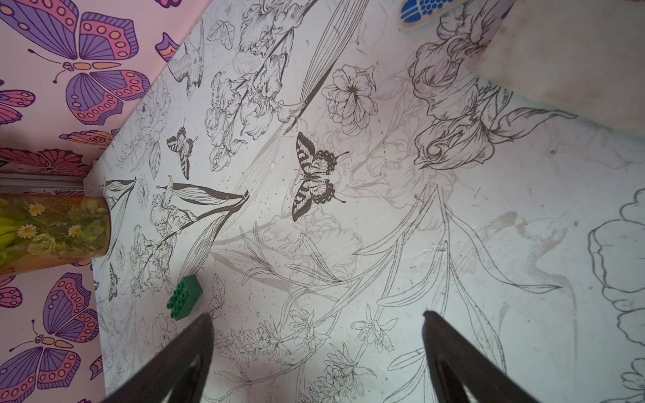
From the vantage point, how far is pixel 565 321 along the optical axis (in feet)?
0.466

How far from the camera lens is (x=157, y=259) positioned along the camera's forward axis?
0.427m

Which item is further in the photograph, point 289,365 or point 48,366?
point 48,366

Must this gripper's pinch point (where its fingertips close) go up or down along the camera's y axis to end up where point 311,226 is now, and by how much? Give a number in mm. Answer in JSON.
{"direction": "up", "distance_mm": 21}

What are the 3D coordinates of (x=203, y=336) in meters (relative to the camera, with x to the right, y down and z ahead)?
(-0.045, 0.051, 0.088)

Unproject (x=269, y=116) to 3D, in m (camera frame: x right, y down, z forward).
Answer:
(-0.058, -0.092, 0.275)

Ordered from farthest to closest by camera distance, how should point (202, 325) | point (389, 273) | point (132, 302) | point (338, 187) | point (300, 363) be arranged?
point (132, 302) > point (300, 363) > point (338, 187) > point (389, 273) > point (202, 325)

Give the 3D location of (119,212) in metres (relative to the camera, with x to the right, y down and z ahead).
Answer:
(-0.458, 0.033, 0.524)

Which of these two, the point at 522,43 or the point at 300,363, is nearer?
the point at 522,43

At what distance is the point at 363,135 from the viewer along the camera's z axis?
0.212m

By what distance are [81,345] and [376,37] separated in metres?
0.968

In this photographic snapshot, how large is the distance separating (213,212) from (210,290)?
0.361ft

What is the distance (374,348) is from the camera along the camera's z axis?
0.207 meters

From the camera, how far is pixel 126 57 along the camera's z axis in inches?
16.22

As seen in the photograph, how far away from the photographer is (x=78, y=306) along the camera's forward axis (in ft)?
2.108

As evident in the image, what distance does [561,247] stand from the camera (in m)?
0.143

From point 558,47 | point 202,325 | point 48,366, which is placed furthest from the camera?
point 48,366

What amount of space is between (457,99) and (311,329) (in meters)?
0.241

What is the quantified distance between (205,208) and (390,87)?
0.295 m

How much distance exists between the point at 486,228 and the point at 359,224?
0.096m

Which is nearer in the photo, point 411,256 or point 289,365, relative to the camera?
point 411,256

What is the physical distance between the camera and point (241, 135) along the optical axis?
30.1 cm

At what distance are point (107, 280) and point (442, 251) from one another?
2.457 feet

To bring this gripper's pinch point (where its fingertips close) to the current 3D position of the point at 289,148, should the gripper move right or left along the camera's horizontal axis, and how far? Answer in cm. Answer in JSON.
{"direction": "left", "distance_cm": 3.2}

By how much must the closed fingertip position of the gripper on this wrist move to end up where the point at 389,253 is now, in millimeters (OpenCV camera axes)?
(63, -5, 104)

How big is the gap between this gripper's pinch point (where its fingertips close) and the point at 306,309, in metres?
0.165

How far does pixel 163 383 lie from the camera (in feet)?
0.220
